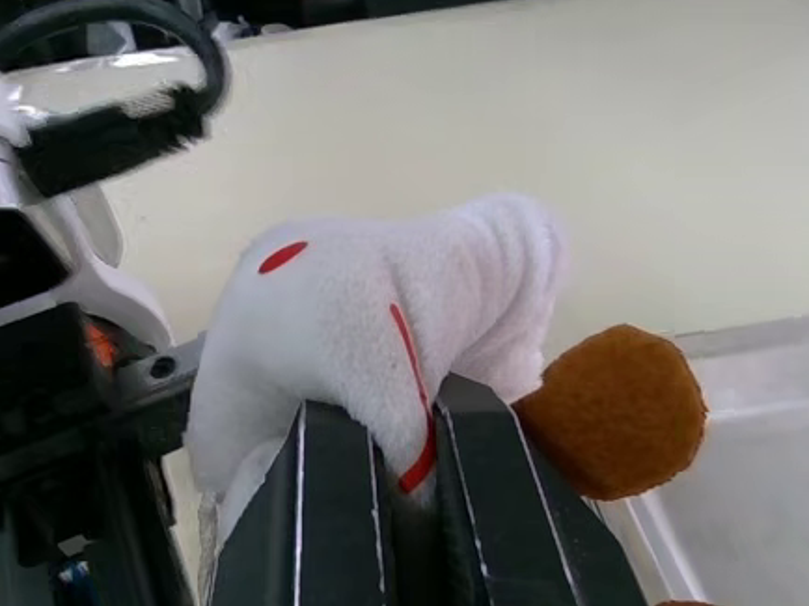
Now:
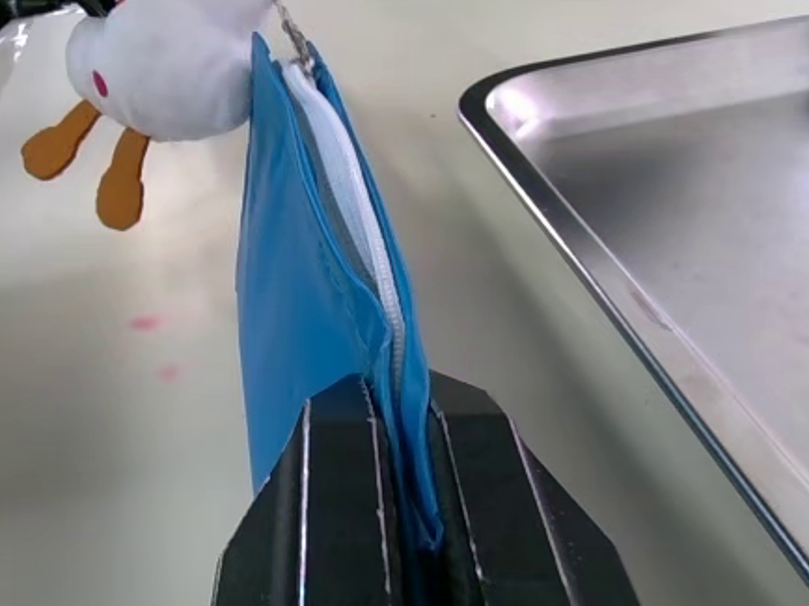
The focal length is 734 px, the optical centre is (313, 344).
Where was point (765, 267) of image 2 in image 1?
out of view
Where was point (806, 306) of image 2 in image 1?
out of view
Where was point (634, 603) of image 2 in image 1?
on the gripper
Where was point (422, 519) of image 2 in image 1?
on the gripper
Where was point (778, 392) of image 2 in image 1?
out of view
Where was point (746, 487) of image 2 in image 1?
out of view
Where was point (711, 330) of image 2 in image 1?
out of view
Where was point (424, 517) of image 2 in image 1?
on the gripper
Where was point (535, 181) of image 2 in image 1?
hidden
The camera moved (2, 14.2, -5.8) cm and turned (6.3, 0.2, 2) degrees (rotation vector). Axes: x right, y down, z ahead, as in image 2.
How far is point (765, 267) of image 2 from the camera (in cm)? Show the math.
Match in image 1: out of view, so can't triangulate
Depth by eye ≈ 22.1 cm
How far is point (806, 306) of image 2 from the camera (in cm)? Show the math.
Match in image 1: out of view, so can't triangulate
Depth by eye ≈ 20.3 cm
